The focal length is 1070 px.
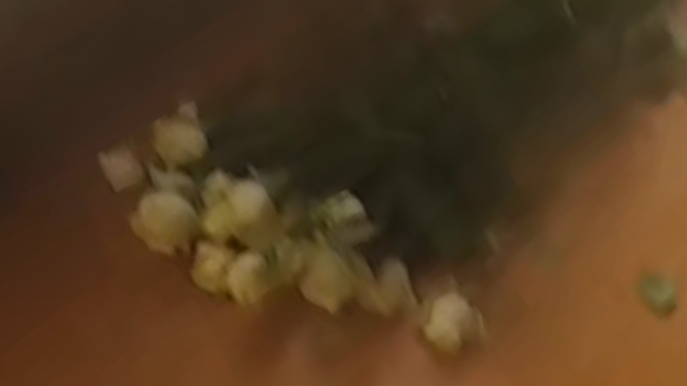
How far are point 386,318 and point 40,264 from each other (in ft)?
1.01

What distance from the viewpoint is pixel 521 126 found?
3.288 ft

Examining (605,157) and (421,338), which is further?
(605,157)

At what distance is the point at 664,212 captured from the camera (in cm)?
91.3

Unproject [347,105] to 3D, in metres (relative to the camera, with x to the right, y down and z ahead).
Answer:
(0.004, -0.075, 0.908)

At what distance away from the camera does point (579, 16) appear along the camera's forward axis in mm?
997

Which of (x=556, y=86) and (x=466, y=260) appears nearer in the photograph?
(x=466, y=260)

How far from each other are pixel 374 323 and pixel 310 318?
51 millimetres

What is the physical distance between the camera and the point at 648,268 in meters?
0.87

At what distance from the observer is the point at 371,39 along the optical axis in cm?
105.9

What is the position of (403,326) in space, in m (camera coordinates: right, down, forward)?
(0.048, 0.105, 0.848)

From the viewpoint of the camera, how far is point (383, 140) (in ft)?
2.95

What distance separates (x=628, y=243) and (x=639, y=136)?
11.4 cm

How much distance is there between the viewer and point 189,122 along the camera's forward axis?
95.3 centimetres

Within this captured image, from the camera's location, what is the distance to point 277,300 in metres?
0.84

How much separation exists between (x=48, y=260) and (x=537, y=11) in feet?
1.64

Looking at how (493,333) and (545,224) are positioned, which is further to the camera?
(545,224)

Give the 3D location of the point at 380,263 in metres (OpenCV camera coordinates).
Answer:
(0.031, 0.057, 0.867)

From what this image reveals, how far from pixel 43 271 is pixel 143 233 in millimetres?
98

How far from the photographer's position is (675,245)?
87.9 cm

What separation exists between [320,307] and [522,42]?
33.9 cm
